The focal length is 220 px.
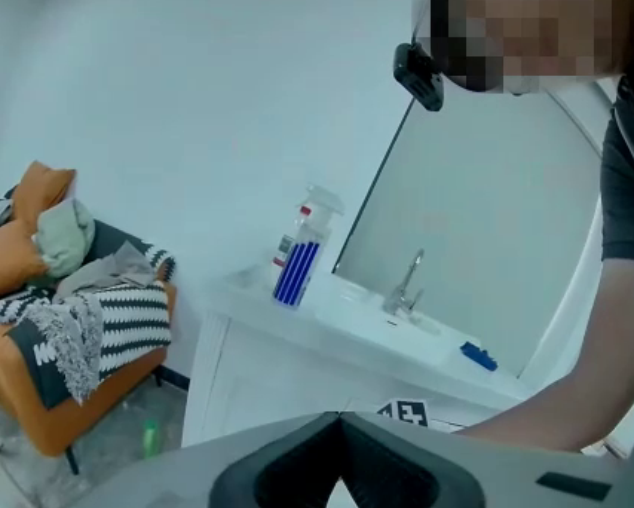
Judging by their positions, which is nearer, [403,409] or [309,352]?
[403,409]

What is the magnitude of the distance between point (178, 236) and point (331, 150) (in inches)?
26.74

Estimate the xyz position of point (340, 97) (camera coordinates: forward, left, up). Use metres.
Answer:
(0.811, -0.081, 0.610)

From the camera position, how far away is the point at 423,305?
40.48 inches

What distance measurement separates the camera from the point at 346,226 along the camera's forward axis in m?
0.839

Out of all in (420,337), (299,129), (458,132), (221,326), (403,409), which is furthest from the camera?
(458,132)

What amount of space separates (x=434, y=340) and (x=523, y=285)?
84.9 centimetres

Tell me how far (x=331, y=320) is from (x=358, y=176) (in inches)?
22.65

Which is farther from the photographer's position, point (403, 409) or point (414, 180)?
point (414, 180)

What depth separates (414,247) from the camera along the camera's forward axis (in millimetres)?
1012

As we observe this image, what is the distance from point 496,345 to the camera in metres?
1.038

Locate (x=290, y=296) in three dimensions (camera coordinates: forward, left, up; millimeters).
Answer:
(427, 52, -81)

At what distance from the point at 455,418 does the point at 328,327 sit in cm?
43.0

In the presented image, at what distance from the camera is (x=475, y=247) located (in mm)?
1002

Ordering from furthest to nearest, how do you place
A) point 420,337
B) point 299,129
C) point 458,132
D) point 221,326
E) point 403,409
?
1. point 458,132
2. point 299,129
3. point 420,337
4. point 221,326
5. point 403,409

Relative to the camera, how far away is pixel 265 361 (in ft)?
1.291

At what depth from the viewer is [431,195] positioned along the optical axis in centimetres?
99.5

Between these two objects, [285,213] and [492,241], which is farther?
[492,241]

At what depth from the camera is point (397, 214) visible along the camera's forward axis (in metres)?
1.007

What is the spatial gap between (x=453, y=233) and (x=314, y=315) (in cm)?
90.8

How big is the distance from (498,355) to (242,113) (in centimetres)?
183.5

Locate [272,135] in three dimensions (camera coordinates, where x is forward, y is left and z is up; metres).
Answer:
(0.825, 0.167, 0.447)

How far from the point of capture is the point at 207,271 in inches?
34.00
